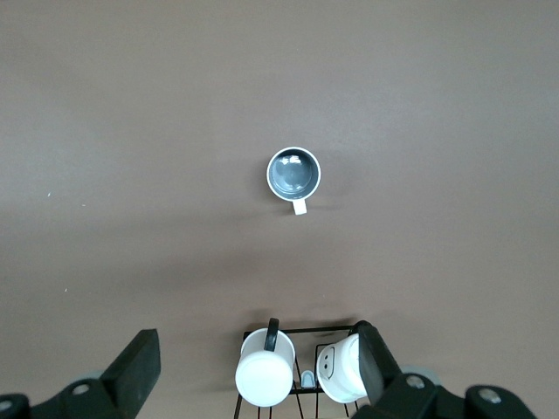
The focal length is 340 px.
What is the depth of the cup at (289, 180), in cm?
57.1
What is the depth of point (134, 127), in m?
0.603
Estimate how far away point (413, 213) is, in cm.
61.7
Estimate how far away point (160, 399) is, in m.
0.678
